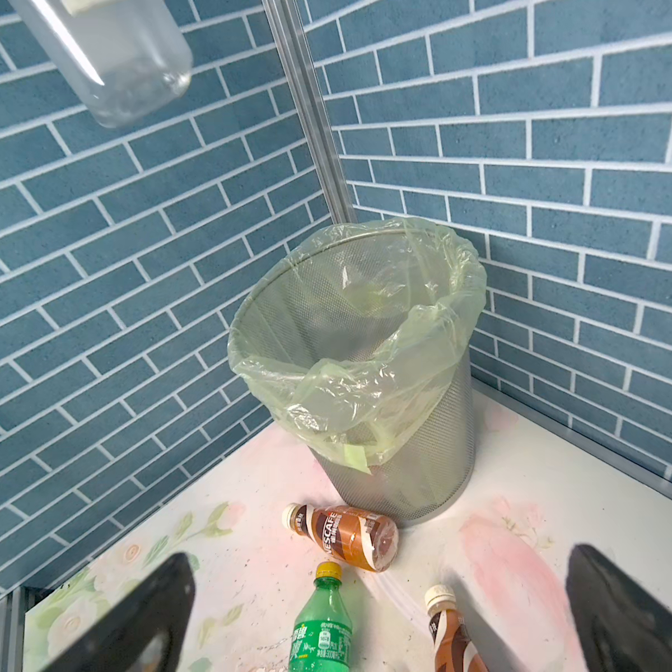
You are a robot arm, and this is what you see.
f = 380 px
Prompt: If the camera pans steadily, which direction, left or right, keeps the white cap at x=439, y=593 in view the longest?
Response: right

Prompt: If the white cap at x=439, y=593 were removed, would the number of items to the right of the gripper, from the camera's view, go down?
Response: yes

